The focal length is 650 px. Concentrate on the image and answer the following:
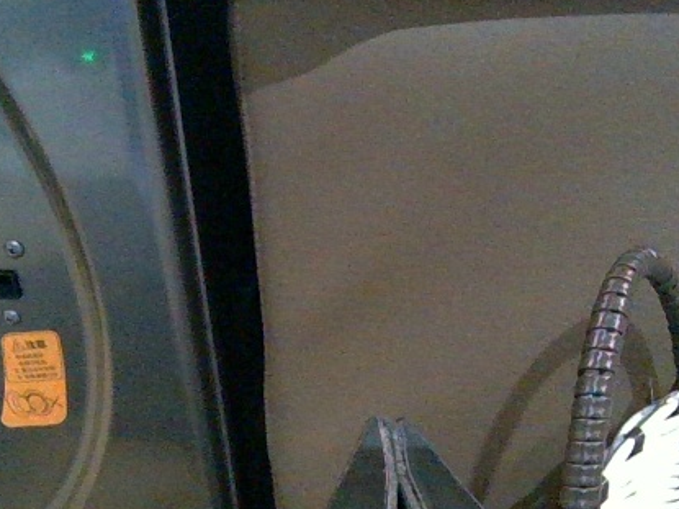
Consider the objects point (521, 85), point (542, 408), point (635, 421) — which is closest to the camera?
point (635, 421)

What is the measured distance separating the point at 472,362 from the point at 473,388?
16 mm

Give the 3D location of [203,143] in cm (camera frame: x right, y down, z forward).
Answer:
(-6.2, -5.0, 29.6)

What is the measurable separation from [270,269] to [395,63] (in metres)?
0.116

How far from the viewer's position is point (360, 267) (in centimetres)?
31.4

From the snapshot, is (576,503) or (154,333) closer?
(576,503)

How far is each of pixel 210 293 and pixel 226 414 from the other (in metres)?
0.077

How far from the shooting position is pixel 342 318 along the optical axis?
0.328 meters

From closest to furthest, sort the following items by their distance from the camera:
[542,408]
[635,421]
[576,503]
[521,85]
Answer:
[576,503] < [635,421] < [521,85] < [542,408]

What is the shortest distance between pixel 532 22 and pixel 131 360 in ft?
0.782

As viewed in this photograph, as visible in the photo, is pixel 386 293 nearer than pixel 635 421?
No

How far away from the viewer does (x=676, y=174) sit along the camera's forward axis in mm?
282

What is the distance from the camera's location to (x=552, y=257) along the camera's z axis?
0.300 meters

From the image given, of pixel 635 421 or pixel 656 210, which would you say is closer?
pixel 635 421

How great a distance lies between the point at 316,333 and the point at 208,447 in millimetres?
91

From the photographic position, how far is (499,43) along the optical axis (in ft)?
0.869

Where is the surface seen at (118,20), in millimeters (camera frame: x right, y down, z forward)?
(-84, -89, 249)

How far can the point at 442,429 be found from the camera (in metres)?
0.347

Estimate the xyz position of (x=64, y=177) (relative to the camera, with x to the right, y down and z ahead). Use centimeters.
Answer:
(-11.8, -3.3, 27.7)

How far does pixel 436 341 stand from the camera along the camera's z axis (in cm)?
32.5

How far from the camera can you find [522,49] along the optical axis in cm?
26.5

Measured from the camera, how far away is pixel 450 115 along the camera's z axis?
0.277 m

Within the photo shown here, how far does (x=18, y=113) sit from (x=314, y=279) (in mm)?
150
